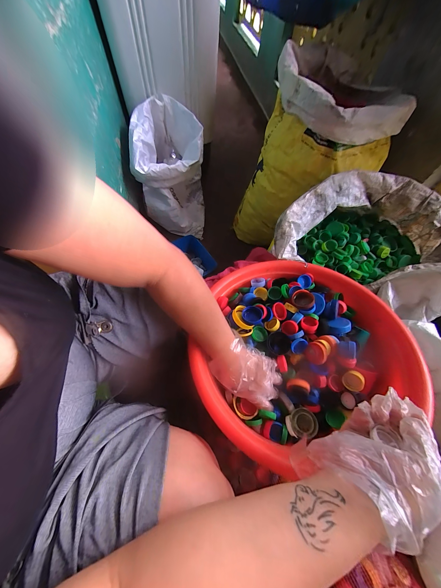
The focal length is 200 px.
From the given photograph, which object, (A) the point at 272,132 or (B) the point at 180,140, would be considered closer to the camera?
(A) the point at 272,132

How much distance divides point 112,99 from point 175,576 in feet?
3.254

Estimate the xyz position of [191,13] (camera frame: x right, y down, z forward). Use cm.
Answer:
(-6.8, -65.2, 47.4)

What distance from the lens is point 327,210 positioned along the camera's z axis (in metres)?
0.536

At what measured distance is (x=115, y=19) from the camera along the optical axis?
1.790 feet

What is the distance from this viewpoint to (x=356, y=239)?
544 millimetres

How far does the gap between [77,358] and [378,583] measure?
51.1 cm

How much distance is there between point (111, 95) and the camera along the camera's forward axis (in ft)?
2.055

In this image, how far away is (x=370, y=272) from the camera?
1.724 feet

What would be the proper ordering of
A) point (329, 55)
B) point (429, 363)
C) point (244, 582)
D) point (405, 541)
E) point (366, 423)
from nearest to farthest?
point (244, 582), point (405, 541), point (366, 423), point (429, 363), point (329, 55)

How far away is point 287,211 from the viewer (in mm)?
494

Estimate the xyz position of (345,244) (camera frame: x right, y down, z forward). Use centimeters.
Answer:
(32.9, -13.2, 53.8)

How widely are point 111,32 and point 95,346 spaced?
87.6cm

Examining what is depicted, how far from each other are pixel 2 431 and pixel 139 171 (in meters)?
0.746

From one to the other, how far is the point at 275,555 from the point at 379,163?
0.818 metres

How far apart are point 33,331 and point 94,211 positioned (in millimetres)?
115

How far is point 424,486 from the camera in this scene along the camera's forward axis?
16.9cm

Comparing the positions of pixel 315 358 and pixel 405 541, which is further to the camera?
pixel 315 358

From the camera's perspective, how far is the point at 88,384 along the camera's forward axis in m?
0.297

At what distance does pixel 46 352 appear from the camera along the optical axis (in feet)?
0.611

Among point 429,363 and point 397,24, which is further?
point 397,24

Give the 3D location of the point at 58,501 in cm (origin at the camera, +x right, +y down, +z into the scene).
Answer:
(-16.2, 20.8, 20.4)

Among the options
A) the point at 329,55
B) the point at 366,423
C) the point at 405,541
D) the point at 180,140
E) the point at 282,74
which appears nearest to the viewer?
the point at 405,541
